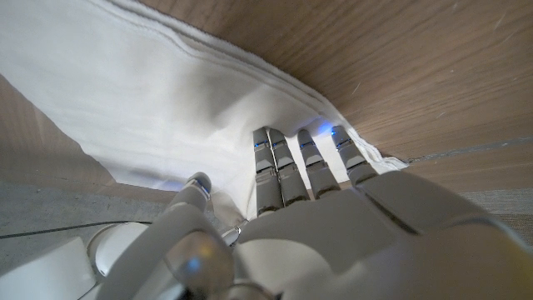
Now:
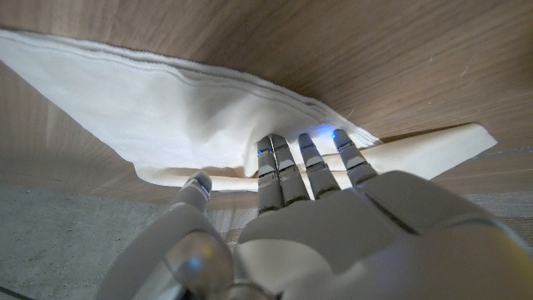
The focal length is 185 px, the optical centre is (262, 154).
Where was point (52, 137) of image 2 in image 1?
[45, 130]
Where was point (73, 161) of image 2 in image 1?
[73, 157]
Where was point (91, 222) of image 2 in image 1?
[99, 221]
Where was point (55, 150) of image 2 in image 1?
[52, 145]
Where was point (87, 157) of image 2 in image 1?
[84, 153]
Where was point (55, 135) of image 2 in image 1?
[47, 128]
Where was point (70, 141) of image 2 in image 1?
[63, 135]
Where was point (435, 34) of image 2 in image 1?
out of view
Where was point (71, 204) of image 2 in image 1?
[79, 203]
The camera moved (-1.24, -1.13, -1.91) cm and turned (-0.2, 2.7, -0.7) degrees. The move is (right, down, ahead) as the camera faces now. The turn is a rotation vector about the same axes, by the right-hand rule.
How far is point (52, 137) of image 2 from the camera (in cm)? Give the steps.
Same point in image 1: (45, 130)
Lens distortion: small
Corrected for the turn = (45, 130) rotated by (0.2, -2.7, 0.7) degrees = (23, 125)
Shift in x = 23 − 52 = -29 px
Pixels from centre = 23 − 262 = -239 px
Depth = (focal length × move right − pixels from centre × move ahead) / shift = (185 × (-1.24) − (-239) × (-1.91)) / (-29) = (-229.4 − 456.49) / (-29) = -685.89 / (-29) = 23.7 cm
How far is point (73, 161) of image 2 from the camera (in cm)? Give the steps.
Same point in image 1: (73, 157)
Lens distortion: small
Corrected for the turn = (73, 157) rotated by (0.2, -2.7, 0.7) degrees = (54, 154)
Shift in x = 54 − 73 = -19 px
Pixels from centre = 54 − 262 = -208 px
Depth = (focal length × move right − pixels from centre × move ahead) / shift = (185 × (-1.24) − (-208) × (-1.91)) / (-19) = (-229.4 − 397.28) / (-19) = -626.68 / (-19) = 33.0 cm
